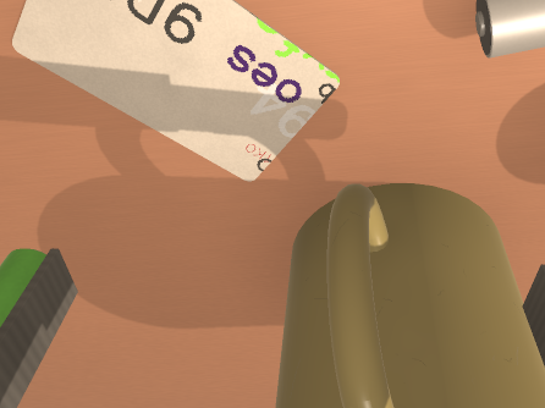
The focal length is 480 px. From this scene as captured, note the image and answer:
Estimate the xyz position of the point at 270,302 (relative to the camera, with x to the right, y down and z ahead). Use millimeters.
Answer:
(-1, 46, 228)

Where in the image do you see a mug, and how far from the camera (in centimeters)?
[429, 343], 12.4 centimeters

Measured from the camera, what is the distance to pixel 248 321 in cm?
24.1

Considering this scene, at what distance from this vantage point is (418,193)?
0.166 metres

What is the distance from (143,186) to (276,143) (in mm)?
56

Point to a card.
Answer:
(165, 43)

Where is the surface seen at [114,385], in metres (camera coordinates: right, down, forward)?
(-0.092, 0.105, 0.298)

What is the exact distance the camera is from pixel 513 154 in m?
0.157

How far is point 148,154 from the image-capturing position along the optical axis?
17.5 cm

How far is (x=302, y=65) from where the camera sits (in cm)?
14.3

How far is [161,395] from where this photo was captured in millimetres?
301

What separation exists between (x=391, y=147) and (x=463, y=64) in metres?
0.036

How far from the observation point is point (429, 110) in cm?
14.9

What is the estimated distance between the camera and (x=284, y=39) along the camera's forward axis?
0.138m

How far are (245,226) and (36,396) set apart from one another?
0.687 feet
